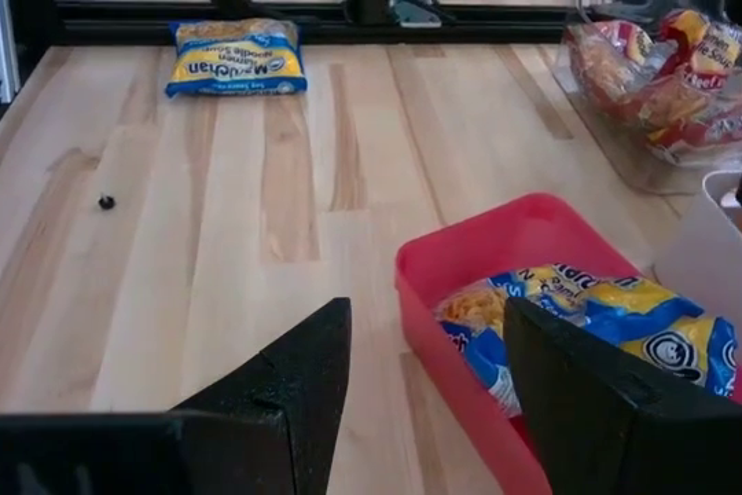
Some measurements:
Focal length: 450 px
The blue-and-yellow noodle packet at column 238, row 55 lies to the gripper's left.
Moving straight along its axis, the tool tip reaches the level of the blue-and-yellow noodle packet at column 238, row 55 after 0.393 m.
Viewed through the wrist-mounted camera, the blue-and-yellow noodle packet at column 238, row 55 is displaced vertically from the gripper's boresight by 0.079 m up.
